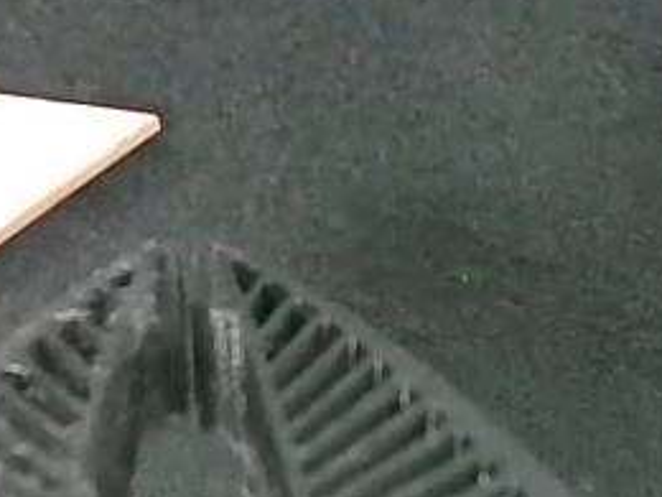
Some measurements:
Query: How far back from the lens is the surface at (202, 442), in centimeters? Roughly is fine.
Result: About 17 centimeters from the camera.
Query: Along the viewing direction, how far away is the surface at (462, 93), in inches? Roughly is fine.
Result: It's 7 inches away.
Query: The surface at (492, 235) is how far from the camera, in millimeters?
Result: Its depth is about 186 millimeters.
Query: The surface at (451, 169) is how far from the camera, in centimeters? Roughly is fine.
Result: It's roughly 19 centimeters from the lens.
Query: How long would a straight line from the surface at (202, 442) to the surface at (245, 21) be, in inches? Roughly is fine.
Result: Just about 3 inches.
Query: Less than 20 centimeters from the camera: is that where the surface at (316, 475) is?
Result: Yes.
